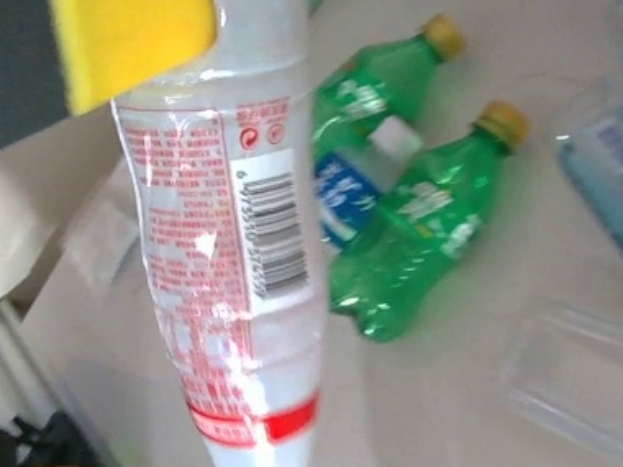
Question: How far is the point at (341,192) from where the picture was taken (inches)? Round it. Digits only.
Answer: 16

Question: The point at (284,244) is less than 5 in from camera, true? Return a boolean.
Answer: False

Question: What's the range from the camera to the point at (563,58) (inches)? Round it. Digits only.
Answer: 16

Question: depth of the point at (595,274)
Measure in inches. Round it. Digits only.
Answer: 14

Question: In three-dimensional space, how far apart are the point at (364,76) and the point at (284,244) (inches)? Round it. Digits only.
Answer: 11

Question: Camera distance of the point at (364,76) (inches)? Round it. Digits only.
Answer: 17

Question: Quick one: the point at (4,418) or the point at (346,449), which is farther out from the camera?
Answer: point at (4,418)

